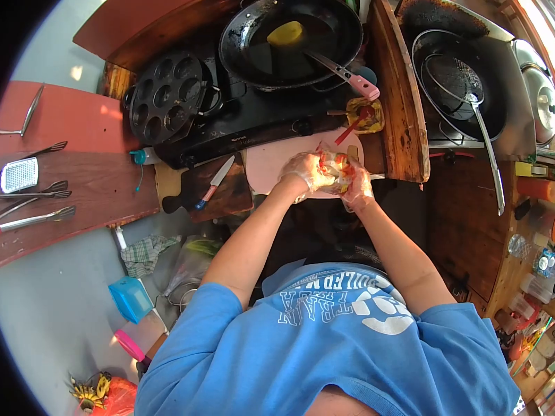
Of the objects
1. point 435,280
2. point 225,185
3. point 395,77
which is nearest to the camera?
point 435,280

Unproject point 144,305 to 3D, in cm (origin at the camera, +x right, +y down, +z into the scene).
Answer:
(-47.0, 32.1, 57.1)

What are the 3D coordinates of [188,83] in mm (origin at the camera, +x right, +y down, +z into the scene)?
(-256, -338, 476)

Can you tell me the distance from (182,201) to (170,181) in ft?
0.283

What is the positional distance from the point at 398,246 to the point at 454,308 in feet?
0.610

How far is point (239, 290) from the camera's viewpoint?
14.03 inches

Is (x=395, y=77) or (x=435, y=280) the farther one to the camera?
(x=395, y=77)

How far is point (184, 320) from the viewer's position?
25.5 centimetres

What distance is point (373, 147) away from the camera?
1.822 feet

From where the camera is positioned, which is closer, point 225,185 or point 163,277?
point 225,185

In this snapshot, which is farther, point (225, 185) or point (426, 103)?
point (225, 185)

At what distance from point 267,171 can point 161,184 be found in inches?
16.18

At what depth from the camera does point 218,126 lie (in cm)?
55.9

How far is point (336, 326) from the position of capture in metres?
0.242

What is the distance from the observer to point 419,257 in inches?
13.56

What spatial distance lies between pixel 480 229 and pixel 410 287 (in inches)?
26.42

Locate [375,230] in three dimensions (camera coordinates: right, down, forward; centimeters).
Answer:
(21.5, 4.9, 43.5)

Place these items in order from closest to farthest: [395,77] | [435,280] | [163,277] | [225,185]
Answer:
[435,280]
[395,77]
[225,185]
[163,277]

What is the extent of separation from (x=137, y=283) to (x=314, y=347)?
0.642m

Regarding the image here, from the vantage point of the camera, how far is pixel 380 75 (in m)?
0.418

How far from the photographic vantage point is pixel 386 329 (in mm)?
206

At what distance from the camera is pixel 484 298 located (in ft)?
1.693

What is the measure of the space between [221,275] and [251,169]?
36.7 cm
